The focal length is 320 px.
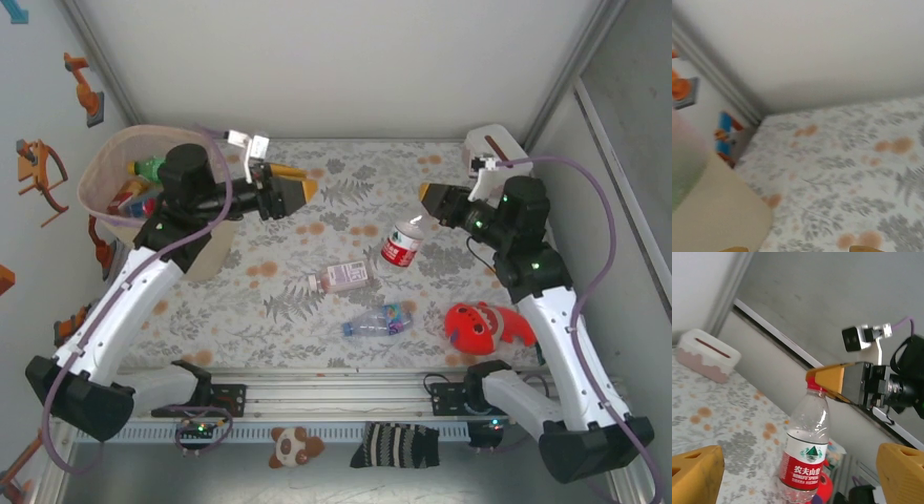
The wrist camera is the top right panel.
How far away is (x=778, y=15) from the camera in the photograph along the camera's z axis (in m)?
0.734

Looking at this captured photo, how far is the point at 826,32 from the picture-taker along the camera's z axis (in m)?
0.709

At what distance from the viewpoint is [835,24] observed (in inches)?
26.75

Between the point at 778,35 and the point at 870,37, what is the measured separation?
22.7cm

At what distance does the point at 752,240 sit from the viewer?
61.4 cm

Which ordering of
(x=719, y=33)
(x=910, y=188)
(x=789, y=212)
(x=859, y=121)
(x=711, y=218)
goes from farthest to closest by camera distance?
1. (x=719, y=33)
2. (x=859, y=121)
3. (x=789, y=212)
4. (x=711, y=218)
5. (x=910, y=188)

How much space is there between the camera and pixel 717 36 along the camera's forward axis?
895 millimetres

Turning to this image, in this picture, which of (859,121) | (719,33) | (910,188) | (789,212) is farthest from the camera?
(719,33)

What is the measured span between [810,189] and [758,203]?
0.109 m

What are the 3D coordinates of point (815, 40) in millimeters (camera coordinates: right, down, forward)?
(39, -192, 742)

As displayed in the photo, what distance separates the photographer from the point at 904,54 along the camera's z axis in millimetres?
658

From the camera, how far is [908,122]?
62.2cm

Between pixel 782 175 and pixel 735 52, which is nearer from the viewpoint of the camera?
pixel 782 175

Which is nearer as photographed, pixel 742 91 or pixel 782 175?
pixel 782 175

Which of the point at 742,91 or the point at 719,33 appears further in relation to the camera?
the point at 742,91

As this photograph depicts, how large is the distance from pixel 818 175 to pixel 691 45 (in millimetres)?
516

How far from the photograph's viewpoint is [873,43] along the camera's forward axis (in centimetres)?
67.4

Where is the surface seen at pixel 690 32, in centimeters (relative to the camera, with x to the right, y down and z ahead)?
(-29.7, -25.8, 90.6)

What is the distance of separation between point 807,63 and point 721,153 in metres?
0.380

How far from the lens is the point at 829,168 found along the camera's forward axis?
0.667 metres

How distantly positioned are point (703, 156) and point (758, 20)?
384mm

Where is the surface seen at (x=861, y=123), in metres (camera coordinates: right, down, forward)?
(0.138, -0.005, 0.709)

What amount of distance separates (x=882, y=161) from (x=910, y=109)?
0.128m
